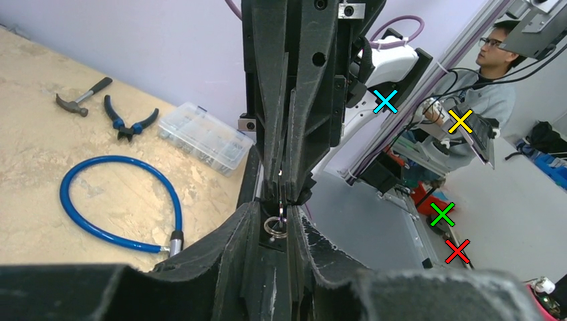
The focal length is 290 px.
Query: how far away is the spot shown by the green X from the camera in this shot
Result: 107.5 inches
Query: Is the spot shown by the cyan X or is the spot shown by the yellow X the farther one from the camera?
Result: The spot shown by the yellow X
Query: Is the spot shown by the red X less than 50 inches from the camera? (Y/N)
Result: N
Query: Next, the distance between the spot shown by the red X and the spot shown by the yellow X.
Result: 88.3 inches
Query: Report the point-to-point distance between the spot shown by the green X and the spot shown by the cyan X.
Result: 103.9 inches
